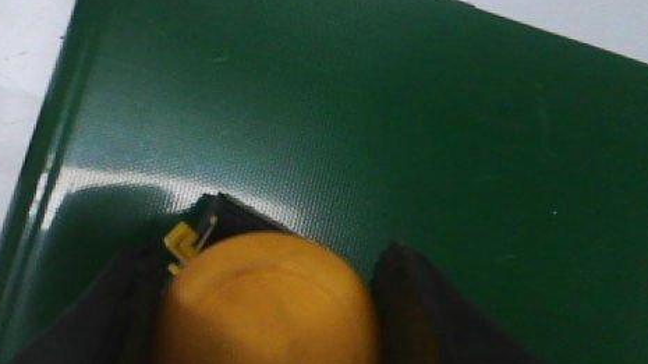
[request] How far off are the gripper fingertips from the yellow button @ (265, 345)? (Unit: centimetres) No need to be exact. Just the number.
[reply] 1
